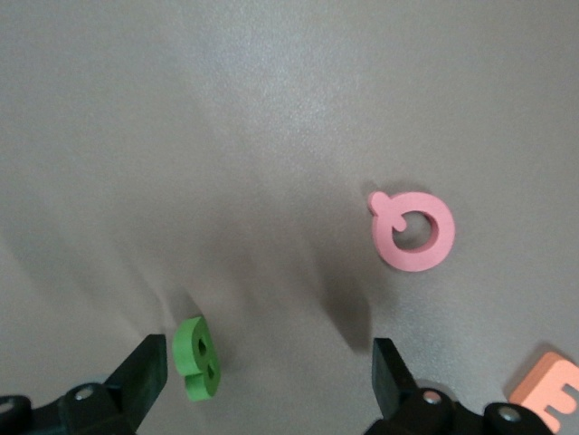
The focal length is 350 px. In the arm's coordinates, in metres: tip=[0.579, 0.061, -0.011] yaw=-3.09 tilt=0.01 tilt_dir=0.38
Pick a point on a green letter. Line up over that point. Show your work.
Green letter: pixel (199, 357)
Spot straight below the gripper: (270, 354)
Error right in the picture ≈ -0.028 m
Error up in the picture ≈ 0.008 m
Picture right, in the arm's axes = (cos(yaw), sin(yaw)) = (cos(-3.09), sin(-3.09)) = (-0.999, -0.052)
Picture up, in the arm's axes = (-sin(yaw), cos(yaw)) = (0.052, -0.999)
Move = error right × picture right + error up × picture up = -0.028 × (-0.999, -0.052) + 0.008 × (0.052, -0.999) = (0.028, -0.007) m
Target = tip + move = (0.579, 0.061) + (0.028, -0.007) = (0.607, 0.054) m
Length of the move = √(0.028² + (-0.007)²) = 0.029 m
Lined up already (within 0.02 m)? 0.029 ≥ 0.02, so no
